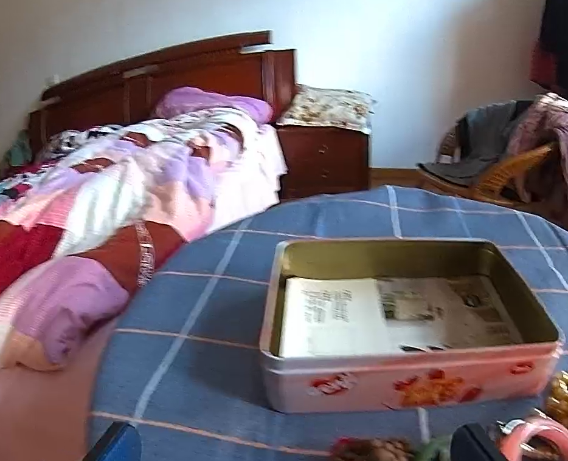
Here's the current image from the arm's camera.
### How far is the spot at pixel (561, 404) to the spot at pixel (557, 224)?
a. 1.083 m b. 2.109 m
a

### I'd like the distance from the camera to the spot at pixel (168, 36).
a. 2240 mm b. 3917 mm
a

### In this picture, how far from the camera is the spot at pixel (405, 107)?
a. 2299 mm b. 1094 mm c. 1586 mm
a

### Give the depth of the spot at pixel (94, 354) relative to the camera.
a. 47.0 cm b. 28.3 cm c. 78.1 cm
a

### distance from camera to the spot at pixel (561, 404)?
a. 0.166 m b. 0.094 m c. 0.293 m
a

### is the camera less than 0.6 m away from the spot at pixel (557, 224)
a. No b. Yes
a

